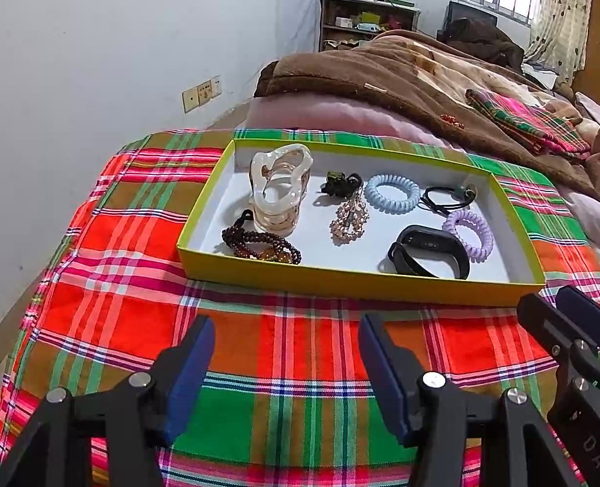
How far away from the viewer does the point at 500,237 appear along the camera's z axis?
0.809 ft

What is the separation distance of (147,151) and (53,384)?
0.278 metres

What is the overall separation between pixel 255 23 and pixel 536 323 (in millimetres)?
1622

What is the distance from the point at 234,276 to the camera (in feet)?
0.641

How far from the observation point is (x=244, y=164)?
299 millimetres

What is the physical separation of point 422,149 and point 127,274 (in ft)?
1.146

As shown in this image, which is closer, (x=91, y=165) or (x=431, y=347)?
(x=431, y=347)

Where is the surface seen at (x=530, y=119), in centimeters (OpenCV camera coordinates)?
(67.5, -35.6, 62.9)

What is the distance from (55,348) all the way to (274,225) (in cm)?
19.1

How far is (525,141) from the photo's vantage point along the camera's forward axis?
0.518 m

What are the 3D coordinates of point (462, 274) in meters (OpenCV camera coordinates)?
(0.128, 0.024, 0.213)

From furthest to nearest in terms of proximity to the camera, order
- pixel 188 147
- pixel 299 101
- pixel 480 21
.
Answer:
pixel 480 21 > pixel 299 101 > pixel 188 147

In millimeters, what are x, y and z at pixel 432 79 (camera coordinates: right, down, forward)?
(351, -426, 650)

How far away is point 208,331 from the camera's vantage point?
0.110 meters

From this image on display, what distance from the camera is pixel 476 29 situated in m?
1.484

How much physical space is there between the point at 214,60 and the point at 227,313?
125.5 cm

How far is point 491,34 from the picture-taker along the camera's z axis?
149.0 cm

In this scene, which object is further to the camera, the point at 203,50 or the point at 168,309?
the point at 203,50

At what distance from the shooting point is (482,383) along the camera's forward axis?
0.159 m

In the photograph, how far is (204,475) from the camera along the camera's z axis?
0.395 ft

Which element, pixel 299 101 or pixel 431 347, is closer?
pixel 431 347

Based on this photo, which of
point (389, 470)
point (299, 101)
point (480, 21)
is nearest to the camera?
point (389, 470)

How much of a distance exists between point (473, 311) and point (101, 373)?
0.264 m
